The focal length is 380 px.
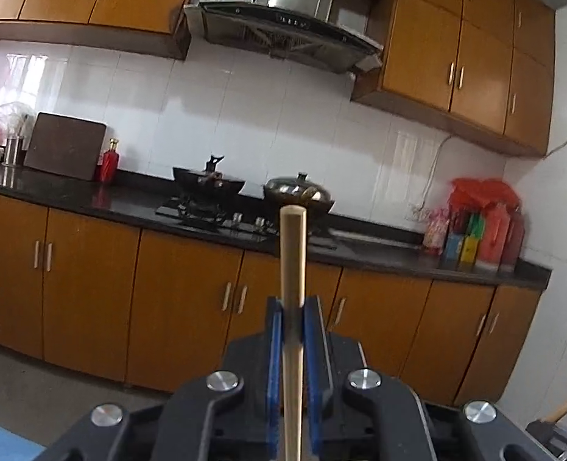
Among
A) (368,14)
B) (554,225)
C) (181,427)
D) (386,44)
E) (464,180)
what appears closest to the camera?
(181,427)

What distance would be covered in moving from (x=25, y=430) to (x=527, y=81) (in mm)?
2719

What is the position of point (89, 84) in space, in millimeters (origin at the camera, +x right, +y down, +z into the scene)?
(-988, -725, 1609)

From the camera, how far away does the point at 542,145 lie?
5.422 feet

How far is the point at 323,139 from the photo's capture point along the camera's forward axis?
1.833m

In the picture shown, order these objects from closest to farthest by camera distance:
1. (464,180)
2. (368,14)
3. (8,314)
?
(8,314) < (368,14) < (464,180)

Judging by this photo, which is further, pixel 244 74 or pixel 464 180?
pixel 464 180

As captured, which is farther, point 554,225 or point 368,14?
point 368,14

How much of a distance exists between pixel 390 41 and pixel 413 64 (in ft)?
0.474

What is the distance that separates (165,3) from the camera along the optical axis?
1.268m

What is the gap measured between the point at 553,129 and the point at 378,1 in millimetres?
1186

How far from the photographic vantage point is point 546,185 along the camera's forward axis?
5.438 ft

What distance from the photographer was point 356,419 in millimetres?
72

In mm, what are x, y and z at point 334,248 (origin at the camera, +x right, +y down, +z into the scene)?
(196, 71, 1449)

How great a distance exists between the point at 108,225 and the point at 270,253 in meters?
0.583

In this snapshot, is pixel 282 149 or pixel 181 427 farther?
pixel 282 149

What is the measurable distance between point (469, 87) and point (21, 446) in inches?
76.89

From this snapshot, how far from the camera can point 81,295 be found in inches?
48.55

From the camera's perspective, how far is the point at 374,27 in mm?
1625

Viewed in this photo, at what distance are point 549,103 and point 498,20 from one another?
54.7 centimetres

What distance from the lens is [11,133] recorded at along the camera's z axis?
4.894 ft

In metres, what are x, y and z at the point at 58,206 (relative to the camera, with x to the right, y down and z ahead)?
(-0.806, -0.078, 1.164)

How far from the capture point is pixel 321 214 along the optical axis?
5.163 feet
